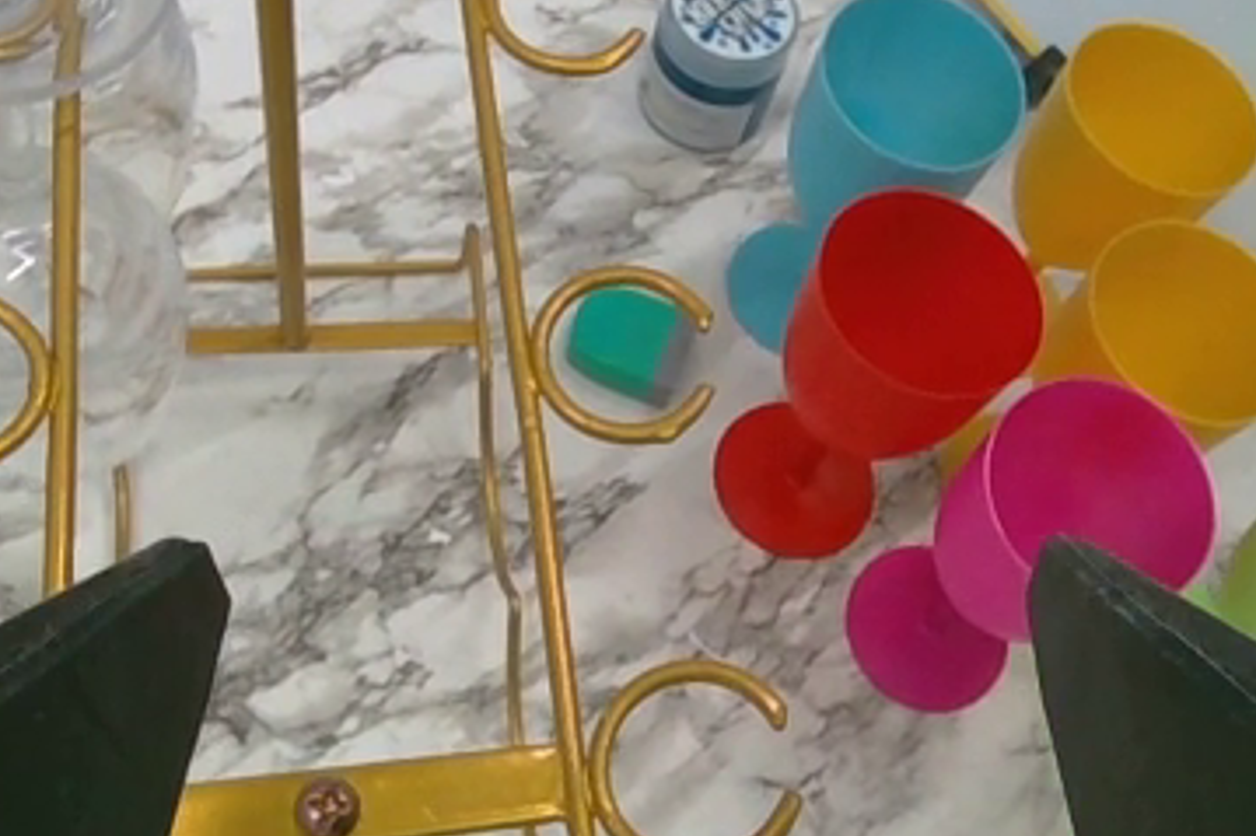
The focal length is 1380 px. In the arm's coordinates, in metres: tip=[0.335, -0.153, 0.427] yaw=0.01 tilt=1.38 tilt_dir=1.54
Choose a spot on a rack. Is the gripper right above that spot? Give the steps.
Rack: at (530, 785)
Going straight down, the gripper lands at: (536, 753)
Error right in the picture ~ -0.001 m
Error up in the picture ~ -0.005 m
Picture right, in the arm's axes = (cos(yaw), sin(yaw)) = (cos(0.01), sin(0.01)) = (1.000, 0.010)
Picture up, in the arm's axes = (-sin(yaw), cos(yaw)) = (-0.010, 1.000)
Move = error right * picture right + error up * picture up = -0.001 * (1.000, 0.010) + (-0.005) * (-0.010, 1.000) = (-0.001, -0.005) m
Target = tip + move = (0.335, -0.153) + (-0.001, -0.005) = (0.334, -0.158) m
Distance to move = sqrt((-0.001)**2 + (-0.005)**2) = 0.005 m
Lined up (within 0.02 m)? 0.005 < 0.02, so yes
